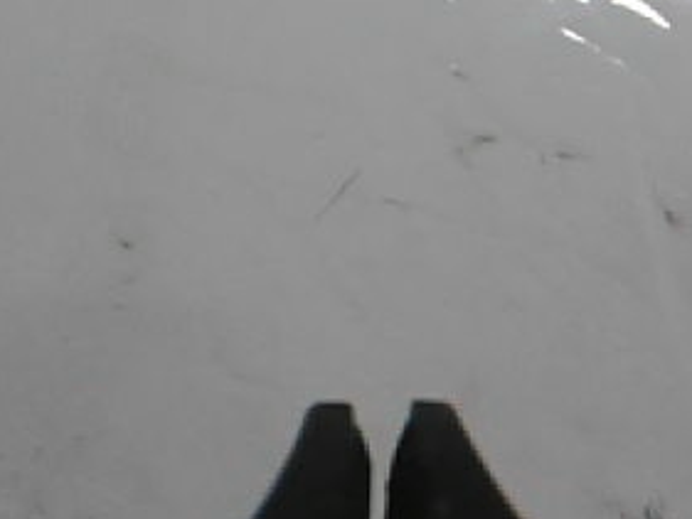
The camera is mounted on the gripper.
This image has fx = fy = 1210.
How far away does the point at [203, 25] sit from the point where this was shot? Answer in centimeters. Its depth is about 31.1 cm.
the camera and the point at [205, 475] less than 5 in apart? No
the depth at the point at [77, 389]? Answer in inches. About 11.6 in.
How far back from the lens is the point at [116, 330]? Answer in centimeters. That's 29.8 cm.
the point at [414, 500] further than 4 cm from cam Yes
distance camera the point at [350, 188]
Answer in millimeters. 305 mm or so.
